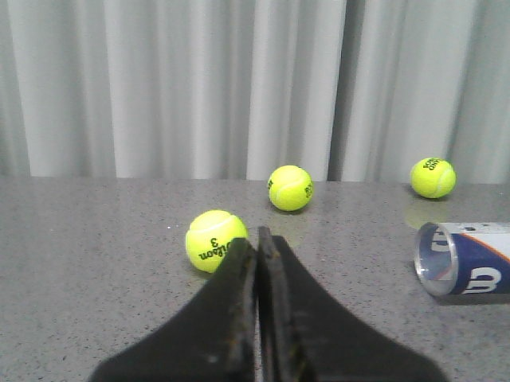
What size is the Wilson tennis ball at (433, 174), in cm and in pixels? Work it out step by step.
Actual size ≈ 6.4 cm
Edge pixels: (433, 157), (433, 197)
Apparent size = 197 - 157 = 40 px
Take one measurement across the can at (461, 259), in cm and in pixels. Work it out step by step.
Actual size ≈ 7.0 cm
Edge pixels: (461, 223), (462, 294)
Apparent size = √((462 - 461)² + (294 - 223)²) = 71 px
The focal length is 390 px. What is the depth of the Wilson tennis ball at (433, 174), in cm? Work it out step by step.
Distance from the camera = focal length × actual size / apparent size = 390 × 6.4 / 40 = 62.4 cm
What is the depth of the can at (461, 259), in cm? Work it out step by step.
Distance from the camera = focal length × actual size / apparent size = 390 × 7.0 / 71 = 38.5 cm
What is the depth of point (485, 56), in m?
0.687
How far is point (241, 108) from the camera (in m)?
0.678
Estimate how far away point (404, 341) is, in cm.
34.8
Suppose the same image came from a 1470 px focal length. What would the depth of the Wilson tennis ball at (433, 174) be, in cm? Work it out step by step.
Distance from the camera = focal length × actual size / apparent size = 1470 × 6.4 / 40 = 235.2 cm
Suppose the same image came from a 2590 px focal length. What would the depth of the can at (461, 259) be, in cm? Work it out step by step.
Distance from the camera = focal length × actual size / apparent size = 2590 × 7.0 / 71 = 255.4 cm
